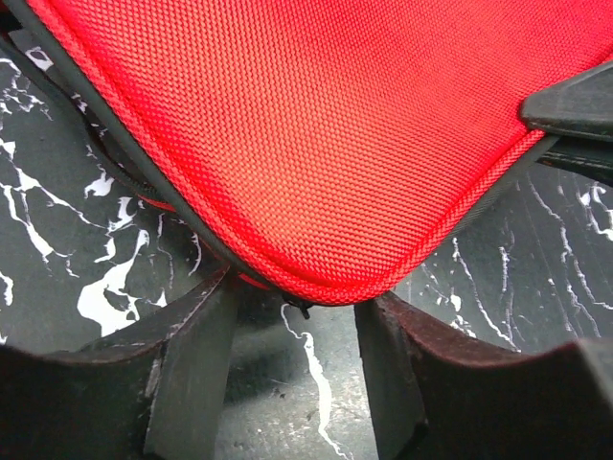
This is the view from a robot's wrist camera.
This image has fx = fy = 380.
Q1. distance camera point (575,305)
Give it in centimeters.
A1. Roughly 23.4cm.

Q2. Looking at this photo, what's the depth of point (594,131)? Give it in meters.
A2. Point (594,131) sits about 0.137m away.

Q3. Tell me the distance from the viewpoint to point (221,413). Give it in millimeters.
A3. Somewhere near 182mm.

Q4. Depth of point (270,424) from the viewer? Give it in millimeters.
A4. The depth is 186mm.

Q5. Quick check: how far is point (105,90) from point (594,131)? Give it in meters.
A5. The distance is about 0.164m.

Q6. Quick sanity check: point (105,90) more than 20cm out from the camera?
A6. nope

